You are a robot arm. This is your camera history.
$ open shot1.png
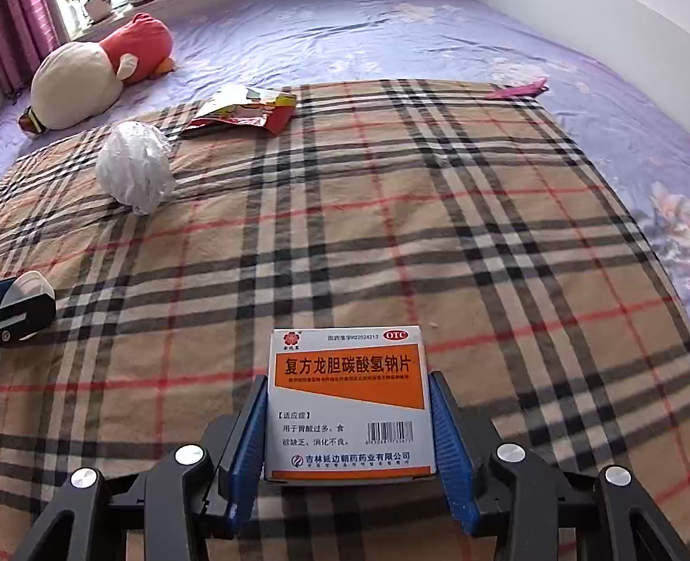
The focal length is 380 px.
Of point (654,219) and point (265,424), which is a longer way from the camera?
point (654,219)
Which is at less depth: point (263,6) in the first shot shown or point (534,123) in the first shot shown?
point (534,123) in the first shot shown
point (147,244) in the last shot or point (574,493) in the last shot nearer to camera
point (574,493) in the last shot
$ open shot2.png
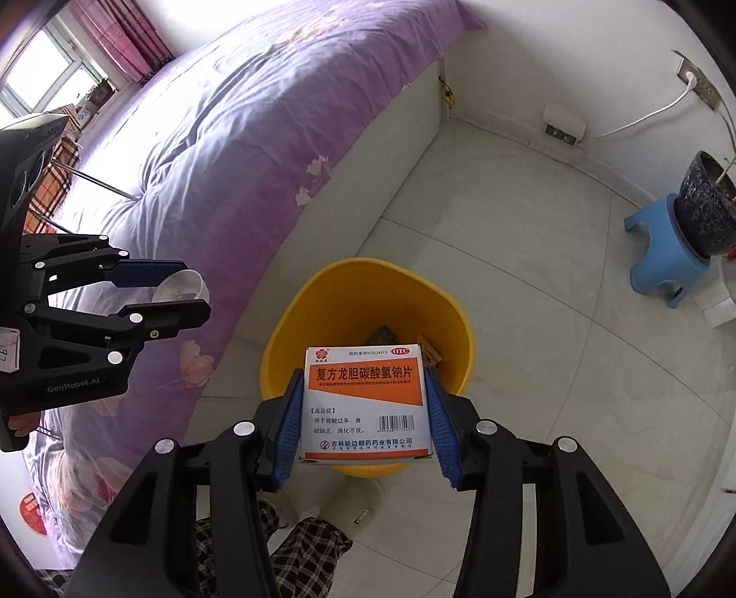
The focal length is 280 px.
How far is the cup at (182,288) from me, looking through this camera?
15.6 centimetres
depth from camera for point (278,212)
34.8 centimetres
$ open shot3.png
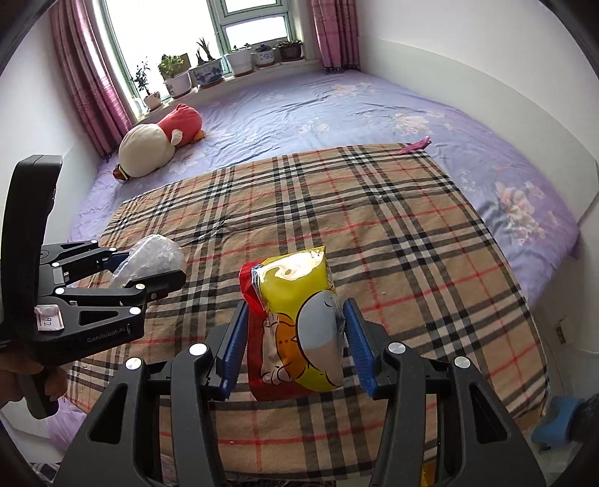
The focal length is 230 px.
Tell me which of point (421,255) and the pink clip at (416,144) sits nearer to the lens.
point (421,255)
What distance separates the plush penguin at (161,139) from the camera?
86.3 centimetres
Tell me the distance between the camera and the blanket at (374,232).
21.0 centimetres
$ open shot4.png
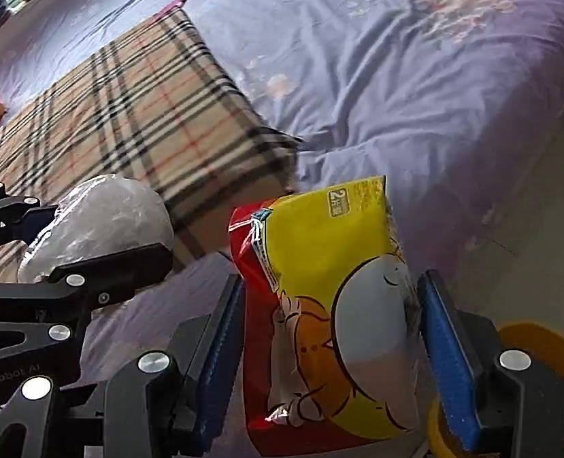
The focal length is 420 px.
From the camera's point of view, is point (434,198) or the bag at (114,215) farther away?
point (434,198)
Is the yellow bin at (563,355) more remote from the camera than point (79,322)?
yes
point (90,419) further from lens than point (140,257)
no
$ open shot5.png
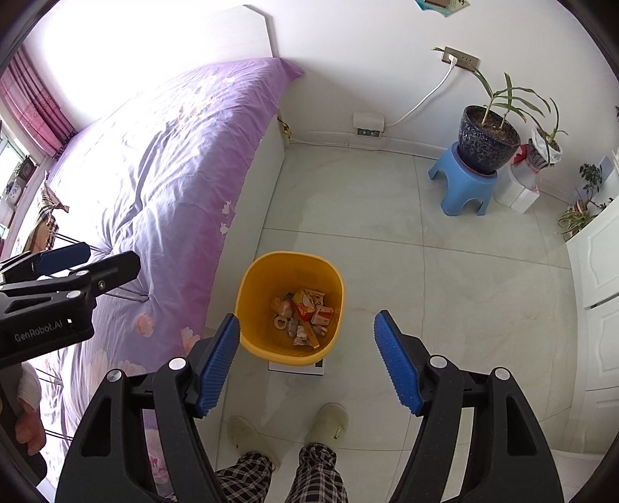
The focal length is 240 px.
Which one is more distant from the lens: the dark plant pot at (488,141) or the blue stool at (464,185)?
the blue stool
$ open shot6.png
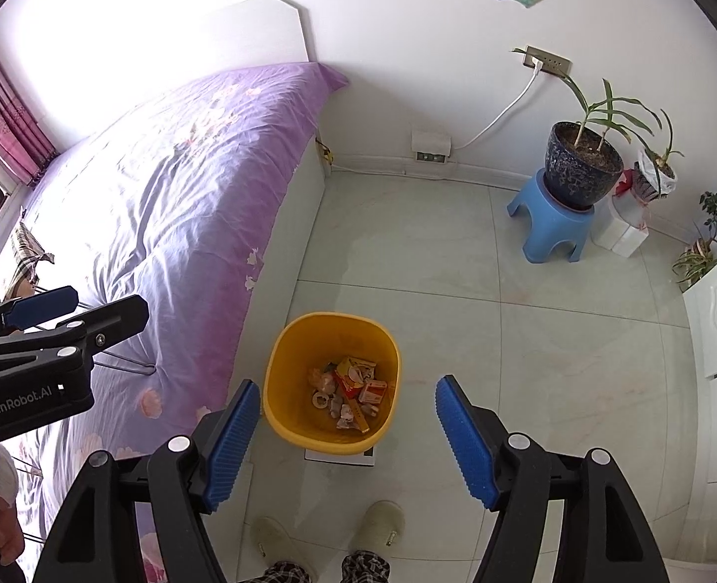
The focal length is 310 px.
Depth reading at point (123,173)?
68.9 centimetres
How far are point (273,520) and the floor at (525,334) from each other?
90.7 centimetres
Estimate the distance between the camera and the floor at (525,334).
82.2 centimetres
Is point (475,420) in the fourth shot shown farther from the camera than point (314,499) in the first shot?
no
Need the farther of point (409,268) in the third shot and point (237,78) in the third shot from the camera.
point (237,78) in the third shot
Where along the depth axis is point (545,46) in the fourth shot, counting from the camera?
53.0 centimetres
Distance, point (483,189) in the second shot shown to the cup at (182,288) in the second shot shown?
81.0 centimetres
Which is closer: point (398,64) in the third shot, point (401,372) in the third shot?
point (401,372) in the third shot
